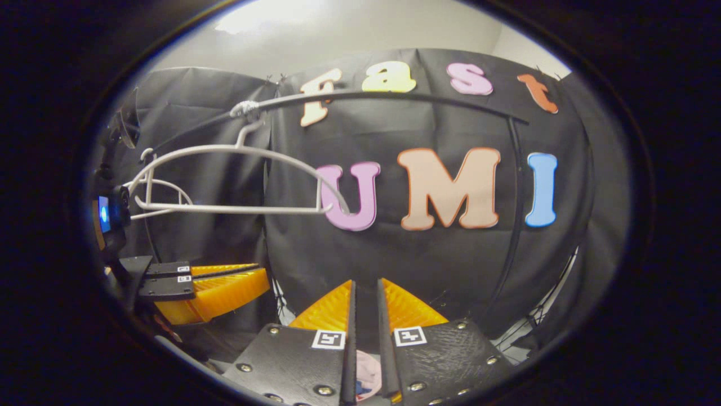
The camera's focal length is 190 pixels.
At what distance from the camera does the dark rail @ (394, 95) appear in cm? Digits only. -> 20.5
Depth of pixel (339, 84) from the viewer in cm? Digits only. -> 68.2
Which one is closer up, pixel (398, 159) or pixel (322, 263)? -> pixel (398, 159)
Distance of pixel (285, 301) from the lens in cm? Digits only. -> 85.4
